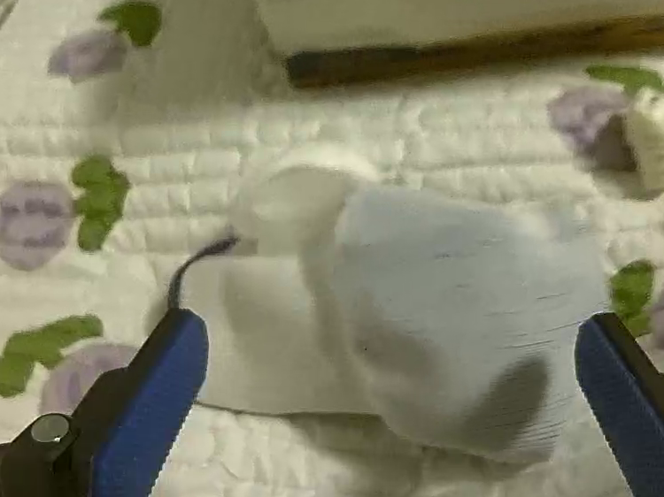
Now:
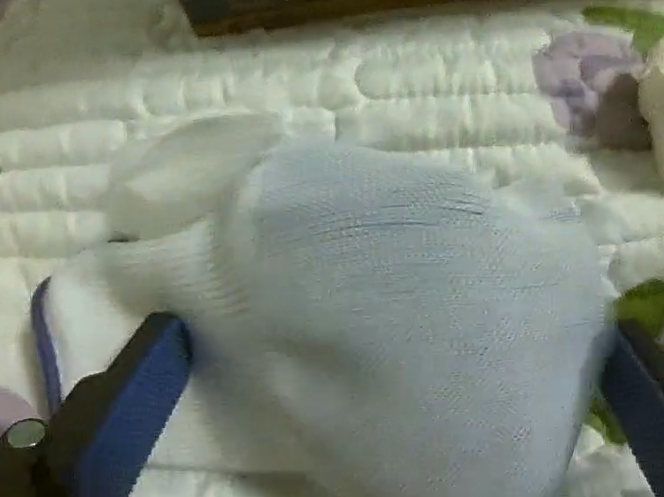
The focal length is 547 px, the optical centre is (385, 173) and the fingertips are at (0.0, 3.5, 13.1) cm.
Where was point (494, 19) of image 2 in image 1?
[521, 76]
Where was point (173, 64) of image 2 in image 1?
[279, 109]
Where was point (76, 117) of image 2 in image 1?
[200, 146]
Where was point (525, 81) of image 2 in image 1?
[542, 122]
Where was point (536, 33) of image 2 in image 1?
[552, 87]
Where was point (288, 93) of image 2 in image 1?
[368, 130]
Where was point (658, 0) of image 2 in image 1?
[648, 57]
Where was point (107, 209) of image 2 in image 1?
[225, 215]
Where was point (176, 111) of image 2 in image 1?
[283, 143]
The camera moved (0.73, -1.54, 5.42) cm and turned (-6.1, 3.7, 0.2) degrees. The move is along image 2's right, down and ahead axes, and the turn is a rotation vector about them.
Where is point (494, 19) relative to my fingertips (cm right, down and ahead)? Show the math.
Same point in image 1: (521, 76)
Lens distortion: too large to triangulate
Depth by eye ≈ 15.9 cm
Right of the camera ≈ 3.3 cm
Down from the camera ≈ -4.7 cm
Offset = (right, down, depth) - fingertips = (3.3, -4.7, 15.9) - (0.0, 3.5, 13.1) = (3.3, -8.2, 2.8) cm
Would the fingertips close on that exact spot? no
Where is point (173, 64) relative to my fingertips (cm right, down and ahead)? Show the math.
Same point in image 1: (279, 109)
Lens distortion: too large to triangulate
Depth by eye ≈ 15.5 cm
Right of the camera ≈ -6.4 cm
Down from the camera ≈ -3.3 cm
Offset = (right, down, depth) - fingertips = (-6.4, -3.3, 15.5) - (0.0, 3.5, 13.1) = (-6.4, -6.8, 2.4) cm
Would the fingertips close on that exact spot? no
